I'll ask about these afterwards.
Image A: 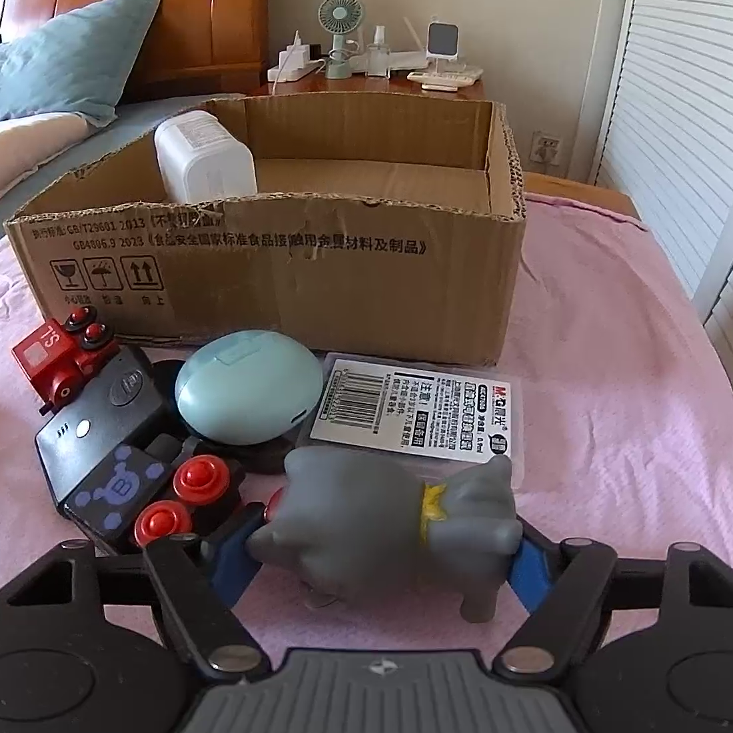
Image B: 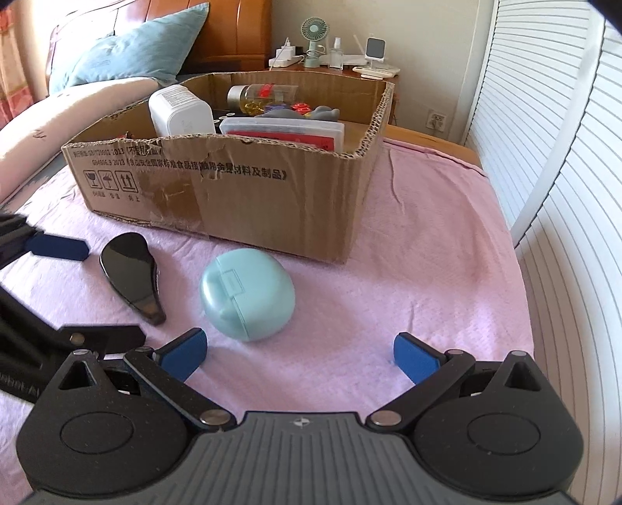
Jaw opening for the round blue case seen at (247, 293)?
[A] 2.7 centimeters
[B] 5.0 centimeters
B

